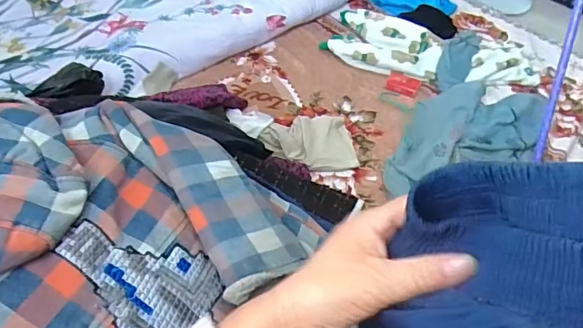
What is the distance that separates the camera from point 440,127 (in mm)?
1132

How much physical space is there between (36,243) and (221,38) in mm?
921

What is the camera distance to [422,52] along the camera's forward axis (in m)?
1.323

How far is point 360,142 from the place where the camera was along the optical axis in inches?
44.74

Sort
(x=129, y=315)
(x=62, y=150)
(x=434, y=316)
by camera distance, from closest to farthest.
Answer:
(x=434, y=316)
(x=129, y=315)
(x=62, y=150)

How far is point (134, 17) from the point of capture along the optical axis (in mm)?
1262

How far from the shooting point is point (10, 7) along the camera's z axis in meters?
1.246

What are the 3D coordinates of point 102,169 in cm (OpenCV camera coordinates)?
(-21.8, 0.7, 55.7)

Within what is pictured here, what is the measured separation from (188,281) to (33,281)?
0.146 m

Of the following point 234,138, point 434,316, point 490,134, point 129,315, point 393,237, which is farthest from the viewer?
point 490,134

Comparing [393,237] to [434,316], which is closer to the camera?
[434,316]

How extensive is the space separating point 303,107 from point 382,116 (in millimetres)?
199

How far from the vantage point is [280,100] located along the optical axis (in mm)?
1209

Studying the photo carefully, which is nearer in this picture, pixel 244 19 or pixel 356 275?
pixel 356 275

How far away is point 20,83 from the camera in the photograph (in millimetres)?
1047

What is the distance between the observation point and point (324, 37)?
140.1 cm

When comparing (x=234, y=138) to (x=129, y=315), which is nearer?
(x=129, y=315)

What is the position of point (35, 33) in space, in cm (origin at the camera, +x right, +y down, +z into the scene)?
(-63.8, -32.5, 120.4)

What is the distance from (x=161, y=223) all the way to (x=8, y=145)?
181 mm

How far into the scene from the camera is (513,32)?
148.4cm

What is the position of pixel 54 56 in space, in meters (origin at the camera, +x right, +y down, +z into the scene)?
(-0.558, -0.253, 1.134)

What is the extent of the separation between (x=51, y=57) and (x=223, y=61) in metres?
0.411

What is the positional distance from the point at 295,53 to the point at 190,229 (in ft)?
2.902
